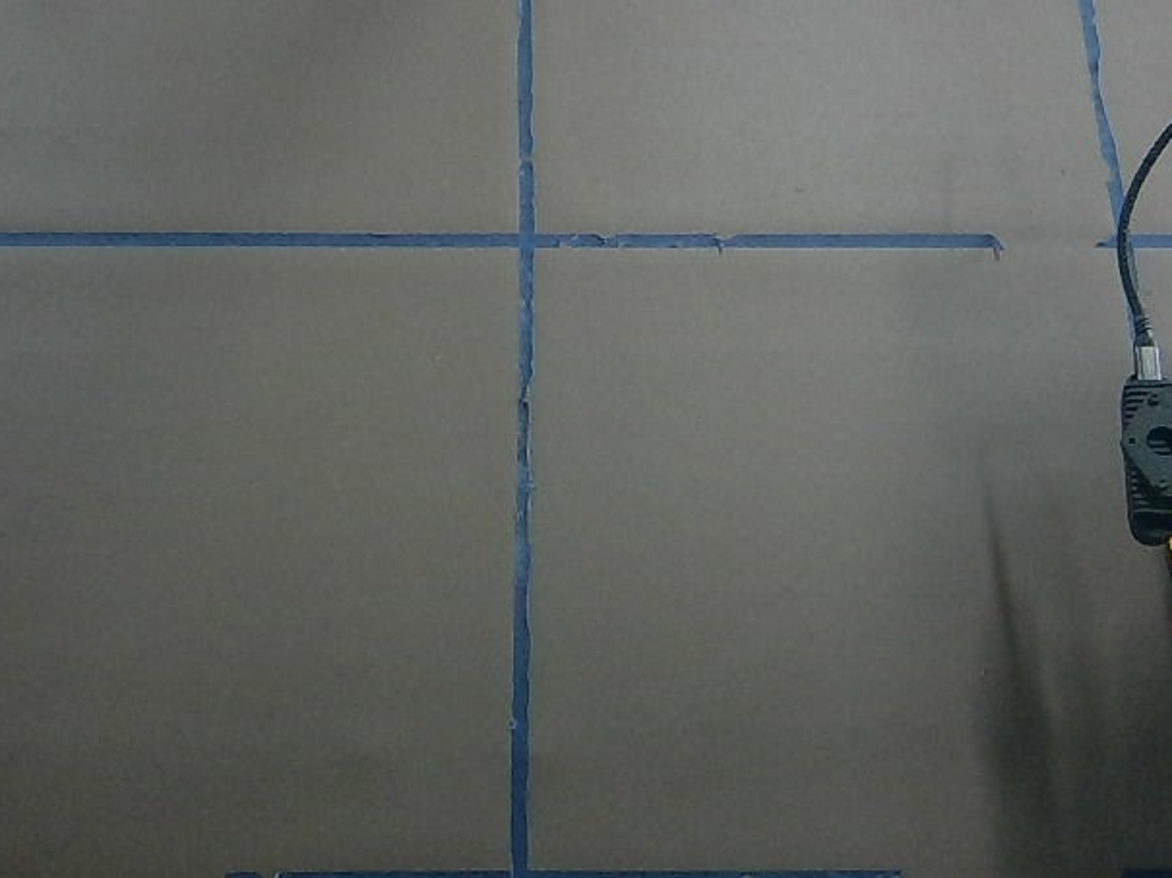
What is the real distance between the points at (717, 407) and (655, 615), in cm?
13.8
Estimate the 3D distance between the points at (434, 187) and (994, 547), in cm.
42.7
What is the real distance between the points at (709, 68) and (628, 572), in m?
0.363
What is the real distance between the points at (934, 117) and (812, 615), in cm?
36.3
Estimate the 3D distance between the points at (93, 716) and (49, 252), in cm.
30.6
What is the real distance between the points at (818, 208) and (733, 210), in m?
0.057
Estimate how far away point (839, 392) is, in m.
0.861
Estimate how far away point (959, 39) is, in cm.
96.0
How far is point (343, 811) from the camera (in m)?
0.767
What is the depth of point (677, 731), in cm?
78.9
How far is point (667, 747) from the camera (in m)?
0.787
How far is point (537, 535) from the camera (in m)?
0.827
